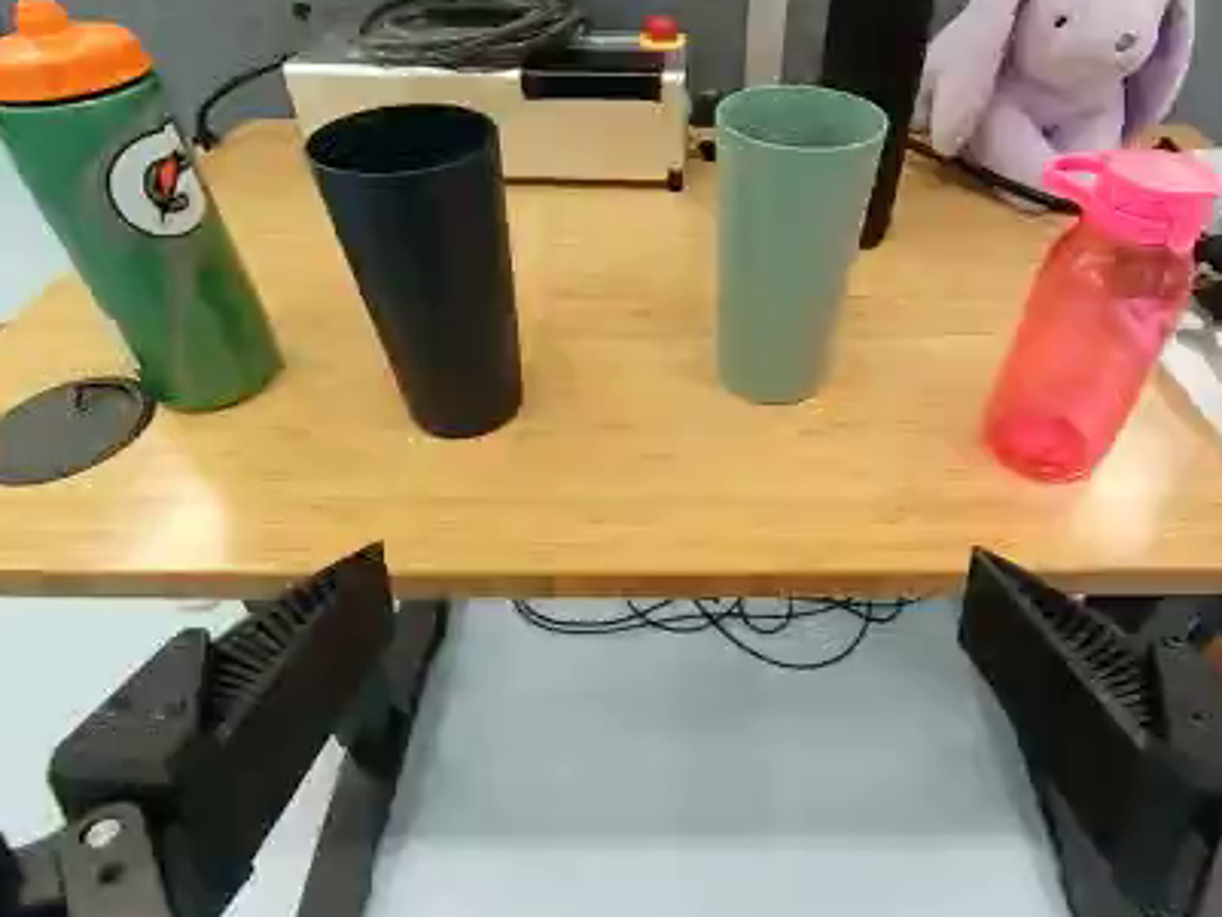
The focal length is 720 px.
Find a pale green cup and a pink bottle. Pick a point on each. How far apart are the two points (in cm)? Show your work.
Pale green cup: pixel (793, 248), depth ≈ 37.7 cm
Pink bottle: pixel (1095, 324), depth ≈ 34.4 cm
Gap across the image ≈ 14.6 cm
Depth gap = 37.7 − 34.4 = 3.3 cm
Straight-line distance = √(gap across the image² + depth gap²) = √(14.6² + 3.3²) = 15.0 cm
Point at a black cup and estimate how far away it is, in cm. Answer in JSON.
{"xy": [428, 278], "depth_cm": 35.6}
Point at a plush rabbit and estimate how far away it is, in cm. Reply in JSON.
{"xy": [1083, 50], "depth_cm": 57.0}
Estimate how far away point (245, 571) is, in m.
0.363
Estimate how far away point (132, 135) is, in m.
0.346
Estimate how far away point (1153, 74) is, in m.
0.627
